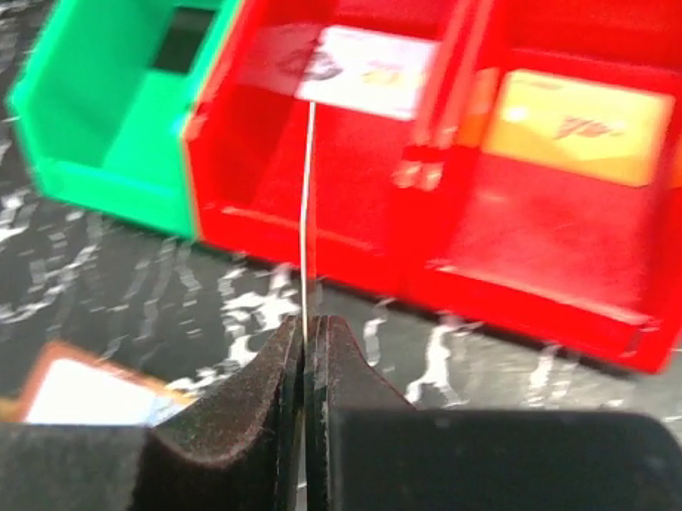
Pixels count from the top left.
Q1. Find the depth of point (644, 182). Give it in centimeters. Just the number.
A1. 30.0

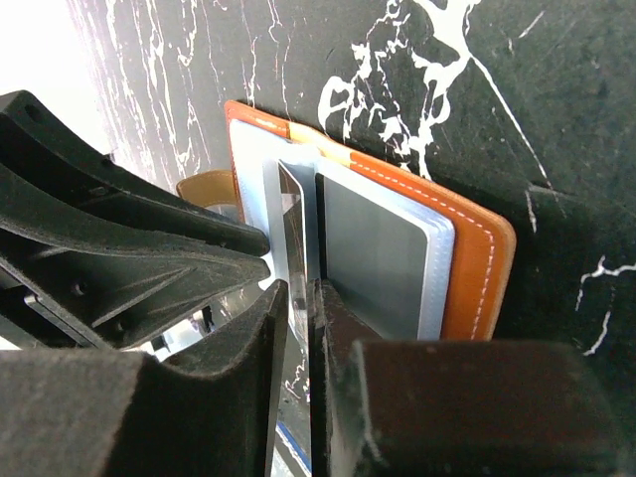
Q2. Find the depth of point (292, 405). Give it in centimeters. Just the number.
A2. 28.3

